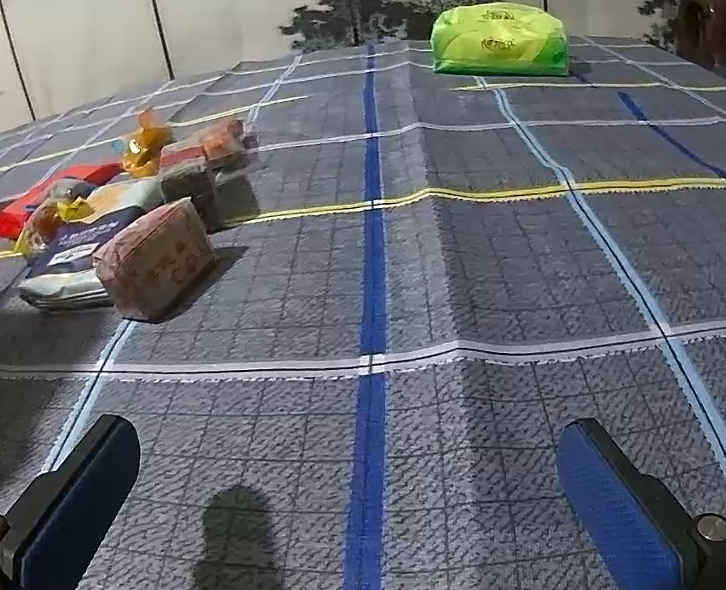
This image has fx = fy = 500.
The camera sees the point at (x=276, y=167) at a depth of 306 mm.
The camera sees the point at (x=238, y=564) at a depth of 110 mm.
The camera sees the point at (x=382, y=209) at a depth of 243 mm.
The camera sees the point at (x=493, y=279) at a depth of 189 mm.
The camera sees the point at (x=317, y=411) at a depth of 148 mm.
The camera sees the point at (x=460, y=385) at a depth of 149 mm.
